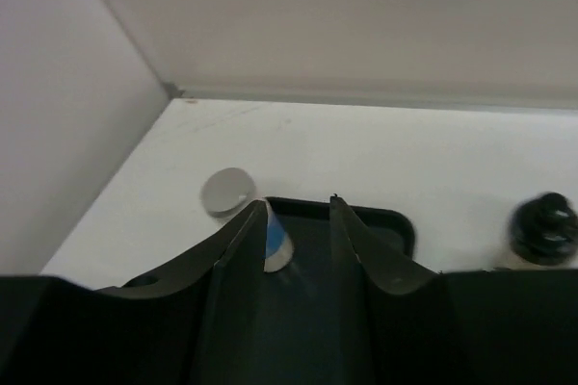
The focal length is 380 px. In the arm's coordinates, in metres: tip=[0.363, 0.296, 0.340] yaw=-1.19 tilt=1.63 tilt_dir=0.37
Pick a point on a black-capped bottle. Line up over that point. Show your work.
Black-capped bottle: pixel (546, 227)
Where the gripper would land: below the image
Gap right in the image ≈ 0.154 m
Gap up in the image ≈ 0.084 m
Image right, in the arm's axes = (cos(yaw), sin(yaw)) = (cos(-1.19), sin(-1.19)) = (0.372, -0.928)
Image up, in the arm's axes = (-sin(yaw), cos(yaw)) = (0.928, 0.372)
Move = gap right × image right + gap up × image up = 0.154 × (0.372, -0.928) + 0.084 × (0.928, 0.372) = (0.135, -0.112) m
Goal = tip + move = (0.363, 0.296) + (0.135, -0.112) = (0.498, 0.184) m
Distance to move = √(0.135² + (-0.112)²) = 0.175 m
Lined up before moving (within 0.02 m)? 0.175 ≥ 0.02, so no
